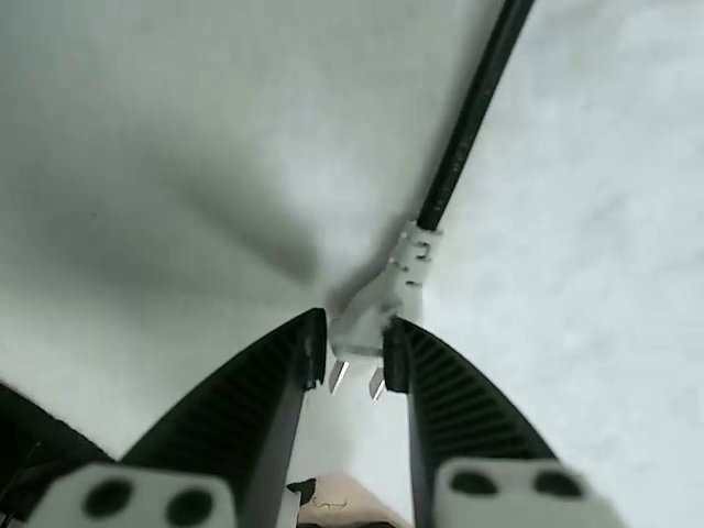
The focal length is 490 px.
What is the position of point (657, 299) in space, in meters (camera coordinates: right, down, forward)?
(0.065, 0.008, 0.110)

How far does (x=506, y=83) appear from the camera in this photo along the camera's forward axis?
82mm

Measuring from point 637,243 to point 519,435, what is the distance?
0.046 m

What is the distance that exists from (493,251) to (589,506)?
5.0 centimetres

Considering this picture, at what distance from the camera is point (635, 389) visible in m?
0.131

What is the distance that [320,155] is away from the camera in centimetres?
9.8

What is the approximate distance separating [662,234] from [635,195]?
12 millimetres

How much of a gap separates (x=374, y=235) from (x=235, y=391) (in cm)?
4.3

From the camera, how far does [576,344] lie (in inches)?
4.76

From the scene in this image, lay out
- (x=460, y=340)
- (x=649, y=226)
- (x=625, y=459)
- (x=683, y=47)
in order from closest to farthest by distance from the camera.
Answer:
(x=683, y=47) < (x=649, y=226) < (x=460, y=340) < (x=625, y=459)

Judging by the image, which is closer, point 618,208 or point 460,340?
point 618,208

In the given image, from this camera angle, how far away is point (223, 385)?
0.100m

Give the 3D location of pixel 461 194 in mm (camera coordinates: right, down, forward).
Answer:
(19, -14, 97)

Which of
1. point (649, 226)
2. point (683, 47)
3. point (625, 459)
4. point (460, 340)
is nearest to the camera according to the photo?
point (683, 47)

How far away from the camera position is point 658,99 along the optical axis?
8.2 cm

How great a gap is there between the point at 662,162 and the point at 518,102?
29mm

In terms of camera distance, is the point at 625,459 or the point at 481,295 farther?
the point at 625,459

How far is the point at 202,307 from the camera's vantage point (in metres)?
0.128

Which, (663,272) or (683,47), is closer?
(683,47)

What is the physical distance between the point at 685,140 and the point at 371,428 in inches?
4.34

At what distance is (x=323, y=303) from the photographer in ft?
0.406

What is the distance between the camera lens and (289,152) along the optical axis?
98 millimetres

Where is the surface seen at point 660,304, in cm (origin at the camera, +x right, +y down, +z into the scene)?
(6.6, 0.9, 11.1)
